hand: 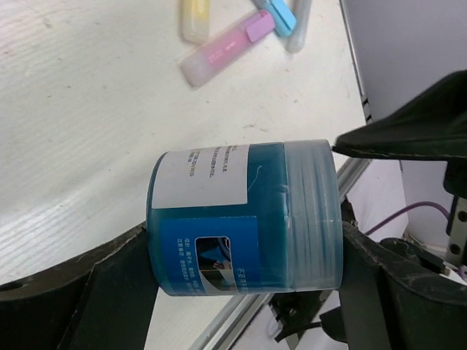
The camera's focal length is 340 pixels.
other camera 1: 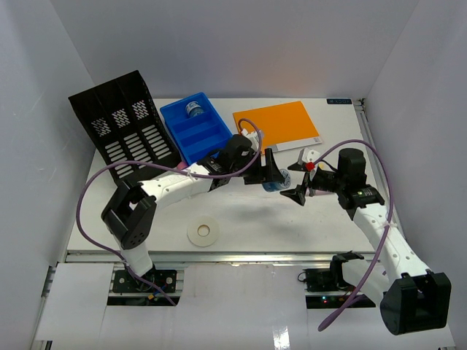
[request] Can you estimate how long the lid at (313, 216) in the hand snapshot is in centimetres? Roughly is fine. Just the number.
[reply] 6
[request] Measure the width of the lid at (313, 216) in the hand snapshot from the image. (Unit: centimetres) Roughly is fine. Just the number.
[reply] 2
